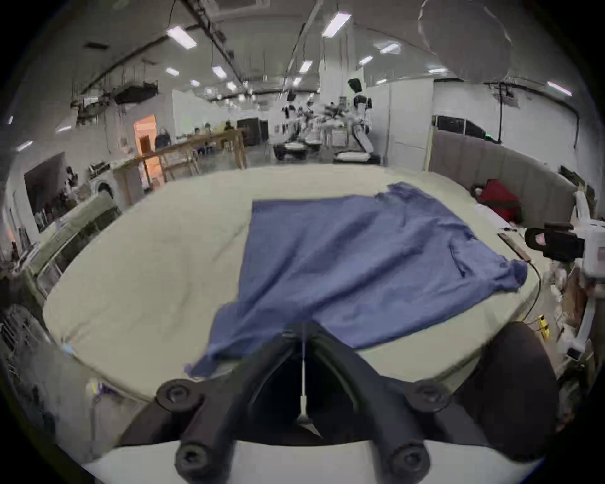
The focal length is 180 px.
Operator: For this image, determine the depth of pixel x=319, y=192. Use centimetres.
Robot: Roughly 61.2 centimetres
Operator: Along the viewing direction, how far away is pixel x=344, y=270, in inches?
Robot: Roughly 11.1 inches
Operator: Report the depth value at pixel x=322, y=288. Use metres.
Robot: Roughly 0.254 metres
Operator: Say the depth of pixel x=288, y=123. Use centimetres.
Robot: Roughly 313.7 centimetres
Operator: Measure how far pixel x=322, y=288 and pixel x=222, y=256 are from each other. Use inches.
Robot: Roughly 7.9 inches
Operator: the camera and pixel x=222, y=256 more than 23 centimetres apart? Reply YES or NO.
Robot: YES
